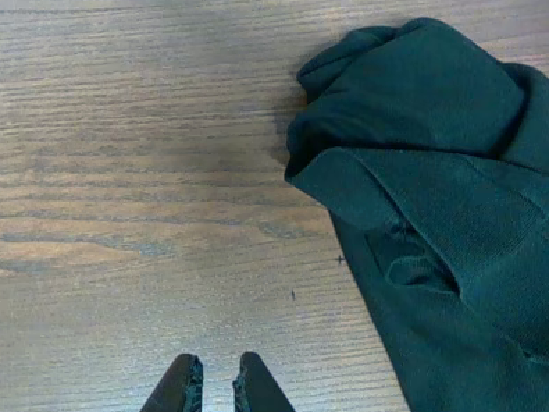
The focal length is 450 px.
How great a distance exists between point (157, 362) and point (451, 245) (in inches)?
7.39

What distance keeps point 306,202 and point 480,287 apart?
0.382ft

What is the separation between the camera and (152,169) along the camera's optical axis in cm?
30.1

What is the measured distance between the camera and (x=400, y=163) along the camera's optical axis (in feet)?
0.93

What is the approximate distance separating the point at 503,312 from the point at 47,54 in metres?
0.35

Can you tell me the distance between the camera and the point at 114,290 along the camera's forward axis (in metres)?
0.28

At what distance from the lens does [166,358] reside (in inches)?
10.64

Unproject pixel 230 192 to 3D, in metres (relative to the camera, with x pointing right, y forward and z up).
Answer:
(-0.031, 0.303, 0.009)

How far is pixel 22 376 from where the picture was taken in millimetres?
256

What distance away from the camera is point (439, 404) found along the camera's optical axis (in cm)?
28.2

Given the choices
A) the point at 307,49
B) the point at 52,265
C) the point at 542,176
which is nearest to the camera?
the point at 52,265

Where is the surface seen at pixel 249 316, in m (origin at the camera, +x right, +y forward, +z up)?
(-0.017, 0.283, -0.070)

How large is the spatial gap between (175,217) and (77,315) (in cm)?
8.8

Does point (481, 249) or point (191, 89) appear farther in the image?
point (191, 89)

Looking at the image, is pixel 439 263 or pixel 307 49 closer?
pixel 439 263

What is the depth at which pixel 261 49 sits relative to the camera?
1.101 feet

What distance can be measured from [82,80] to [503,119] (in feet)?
0.94

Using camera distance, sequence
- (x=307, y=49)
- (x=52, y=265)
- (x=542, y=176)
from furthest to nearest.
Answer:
(x=307, y=49), (x=542, y=176), (x=52, y=265)

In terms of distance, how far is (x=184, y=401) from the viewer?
0.07 meters

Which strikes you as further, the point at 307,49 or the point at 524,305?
the point at 307,49

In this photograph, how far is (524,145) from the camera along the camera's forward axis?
306 mm

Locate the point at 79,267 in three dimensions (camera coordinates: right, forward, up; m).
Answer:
(-0.126, 0.278, -0.040)

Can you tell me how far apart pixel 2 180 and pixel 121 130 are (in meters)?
0.09
